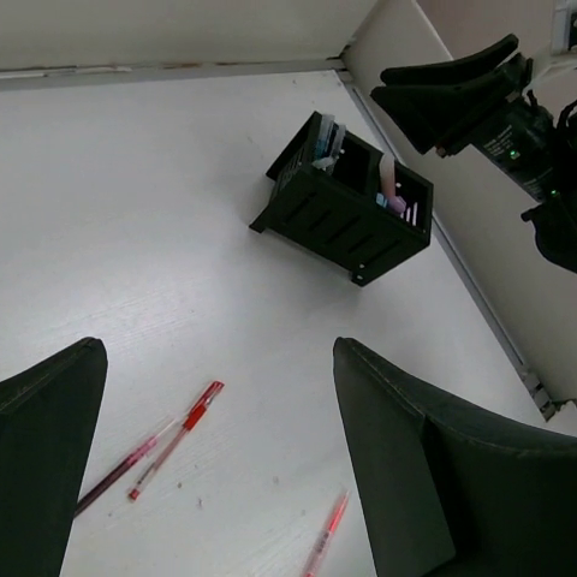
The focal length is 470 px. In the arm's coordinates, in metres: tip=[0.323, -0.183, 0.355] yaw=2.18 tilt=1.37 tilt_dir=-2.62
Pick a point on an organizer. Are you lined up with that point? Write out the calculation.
Organizer: pixel (331, 213)
Spot straight below the gripper: (79, 466)
Error right in the picture ≈ 0.236 m
Error up in the picture ≈ 0.285 m
Picture right, in the arm's axes = (cos(yaw), sin(yaw)) = (cos(2.18), sin(2.18)) = (-0.572, 0.820)
Picture up, in the arm's axes = (-sin(yaw), cos(yaw)) = (-0.820, -0.572)
Move = error right × picture right + error up × picture up = 0.236 × (-0.572, 0.820) + 0.285 × (-0.820, -0.572) = (-0.369, 0.030) m
New position = tip + move = (0.323, -0.183) + (-0.369, 0.030) = (-0.046, -0.153) m
Distance to move = √((-0.369)² + 0.030²) = 0.370 m
Lined up (within 0.02 m)? 0.370 ≥ 0.02, so no
